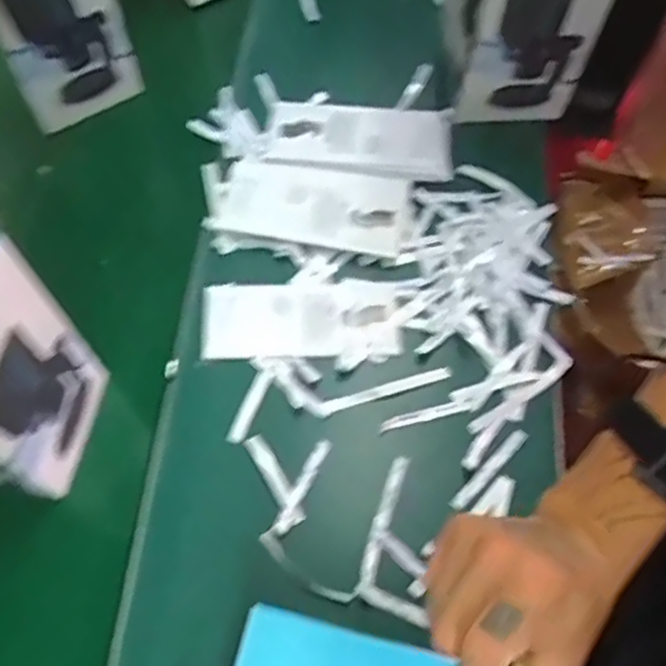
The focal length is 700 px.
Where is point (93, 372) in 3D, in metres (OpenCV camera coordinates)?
(-0.204, 0.034, 0.596)

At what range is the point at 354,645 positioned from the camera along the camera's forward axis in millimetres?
330

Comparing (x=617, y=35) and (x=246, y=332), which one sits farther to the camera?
(x=617, y=35)

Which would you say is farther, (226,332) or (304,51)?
(304,51)

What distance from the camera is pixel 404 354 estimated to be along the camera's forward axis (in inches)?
25.65

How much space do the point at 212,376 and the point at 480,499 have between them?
0.842ft

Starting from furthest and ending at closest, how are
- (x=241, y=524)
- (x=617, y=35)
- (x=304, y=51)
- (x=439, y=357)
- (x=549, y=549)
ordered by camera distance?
(x=617, y=35) > (x=304, y=51) > (x=439, y=357) > (x=241, y=524) > (x=549, y=549)

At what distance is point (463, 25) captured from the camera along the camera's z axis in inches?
28.19

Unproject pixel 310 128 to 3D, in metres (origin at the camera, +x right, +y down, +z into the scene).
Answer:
(-0.024, -0.217, 0.738)

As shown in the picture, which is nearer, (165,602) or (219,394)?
(165,602)

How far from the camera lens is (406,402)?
24.73 inches

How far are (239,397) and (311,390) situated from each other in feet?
0.214

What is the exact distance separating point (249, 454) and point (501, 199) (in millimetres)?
362

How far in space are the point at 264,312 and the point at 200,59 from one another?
38.7 cm

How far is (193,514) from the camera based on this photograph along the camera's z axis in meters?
0.575

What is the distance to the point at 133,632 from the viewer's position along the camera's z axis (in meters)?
0.544

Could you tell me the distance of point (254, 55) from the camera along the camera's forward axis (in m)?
0.873

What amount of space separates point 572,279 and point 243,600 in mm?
696

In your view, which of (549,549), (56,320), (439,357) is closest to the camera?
(549,549)

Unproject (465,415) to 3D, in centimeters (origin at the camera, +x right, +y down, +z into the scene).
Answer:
(12.0, 7.4, 63.1)

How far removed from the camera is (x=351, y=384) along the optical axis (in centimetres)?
63.7

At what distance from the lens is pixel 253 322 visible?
2.150 feet

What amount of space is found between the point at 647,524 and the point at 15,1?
651 mm
